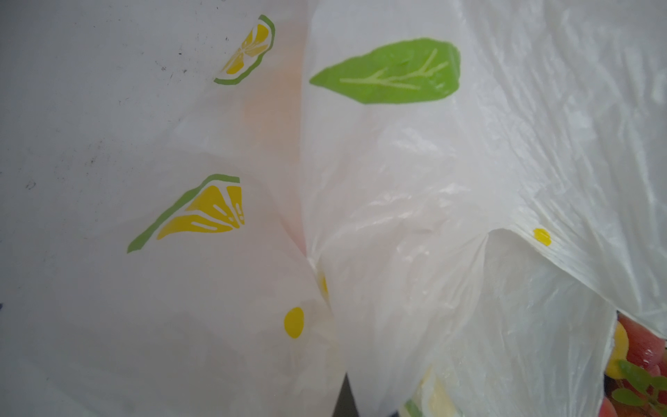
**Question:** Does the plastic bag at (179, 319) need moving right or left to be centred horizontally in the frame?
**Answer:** right

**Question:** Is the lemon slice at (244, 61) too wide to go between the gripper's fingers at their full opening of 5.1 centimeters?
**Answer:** No

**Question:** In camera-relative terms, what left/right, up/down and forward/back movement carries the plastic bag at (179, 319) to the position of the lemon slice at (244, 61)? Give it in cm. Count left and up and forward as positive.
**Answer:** [-1.9, 21.2, 6.4]

